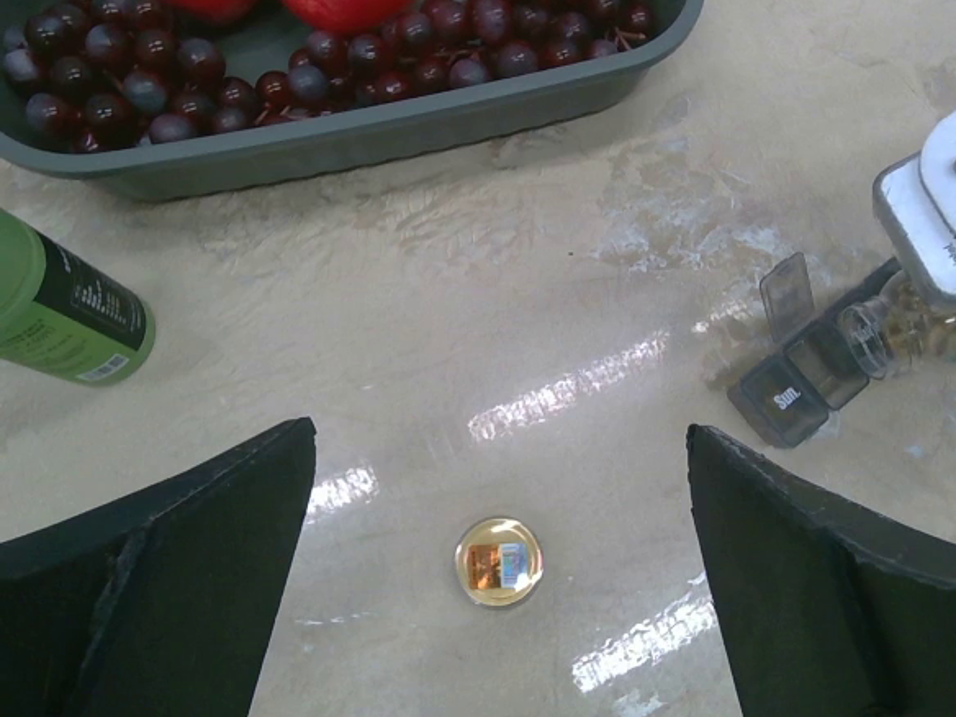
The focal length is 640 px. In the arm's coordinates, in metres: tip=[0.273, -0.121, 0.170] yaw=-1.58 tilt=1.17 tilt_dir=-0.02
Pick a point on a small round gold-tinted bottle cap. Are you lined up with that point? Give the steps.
Small round gold-tinted bottle cap: pixel (496, 555)
Where the gripper would land if lowered vertically: (503, 492)
Gap right in the image ≈ -0.003 m
Gap up in the image ≈ -0.028 m
Image right, in the arm's axes = (cos(yaw), sin(yaw)) = (cos(-1.58), sin(-1.58)) = (-0.009, -1.000)
Image up, in the arm's axes = (-sin(yaw), cos(yaw)) = (1.000, -0.009)
Move = gap right × image right + gap up × image up = -0.003 × (-0.009, -1.000) + (-0.028) × (1.000, -0.009) = (-0.028, 0.003) m
Goal = tip + move = (0.273, -0.121) + (-0.028, 0.003) = (0.245, -0.118) m
Distance to move = √((-0.028)² + 0.003²) = 0.028 m
Lined up (within 0.02 m)? 0.028 ≥ 0.02, so no
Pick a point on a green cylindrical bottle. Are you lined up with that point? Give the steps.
Green cylindrical bottle: pixel (74, 326)
Where the gripper would land if lowered vertically: (503, 492)
Gap right in the image ≈ -0.170 m
Gap up in the image ≈ 0.058 m
Image right, in the arm's axes = (cos(yaw), sin(yaw)) = (cos(-1.58), sin(-1.58)) = (-0.009, -1.000)
Image up, in the arm's axes = (-sin(yaw), cos(yaw)) = (1.000, -0.009)
Move = gap right × image right + gap up × image up = -0.170 × (-0.009, -1.000) + 0.058 × (1.000, -0.009) = (0.060, 0.169) m
Goal = tip + move = (0.273, -0.121) + (0.060, 0.169) = (0.333, 0.048) m
Distance to move = √(0.060² + 0.169²) = 0.179 m
Lined up (within 0.02 m)? 0.179 ≥ 0.02, so no
